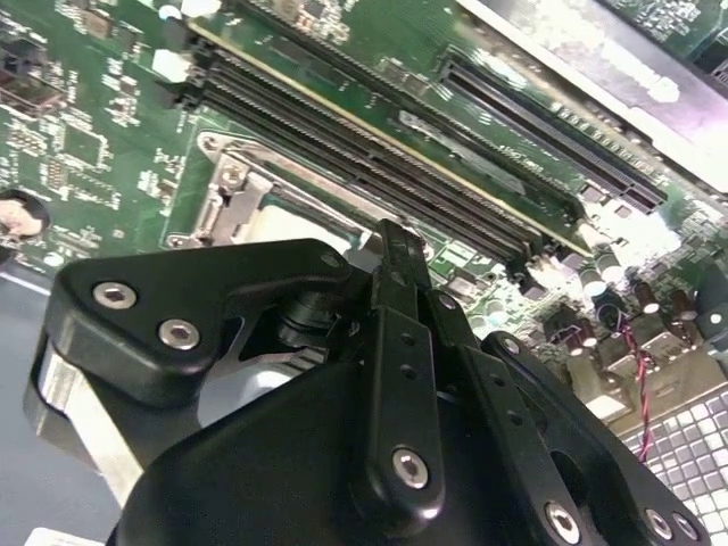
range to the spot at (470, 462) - 3.2 inches
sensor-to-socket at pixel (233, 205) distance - 7.0 inches
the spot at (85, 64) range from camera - 6.1 inches
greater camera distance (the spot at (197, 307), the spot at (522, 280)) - the spot at (522, 280)
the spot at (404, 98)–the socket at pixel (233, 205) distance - 3.1 inches
